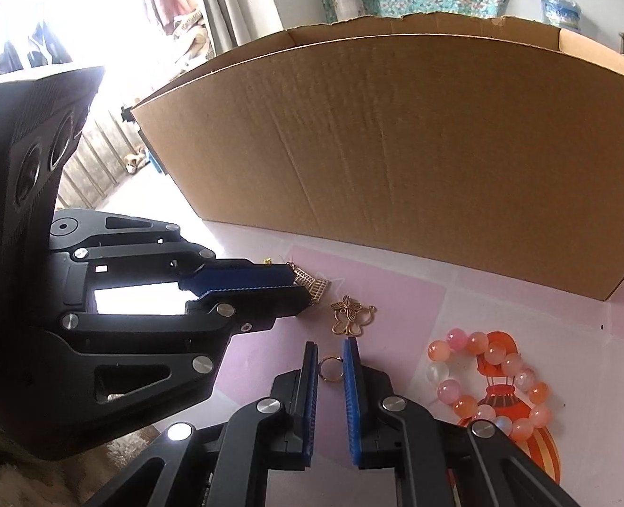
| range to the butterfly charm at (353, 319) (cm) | 15.5 |
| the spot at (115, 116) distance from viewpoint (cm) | 166.8 |
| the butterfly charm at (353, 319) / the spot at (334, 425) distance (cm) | 5.9 |
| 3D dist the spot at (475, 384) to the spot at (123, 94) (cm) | 250.3 |
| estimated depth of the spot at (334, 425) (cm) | 12.0 |
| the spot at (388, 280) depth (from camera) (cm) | 16.4 |
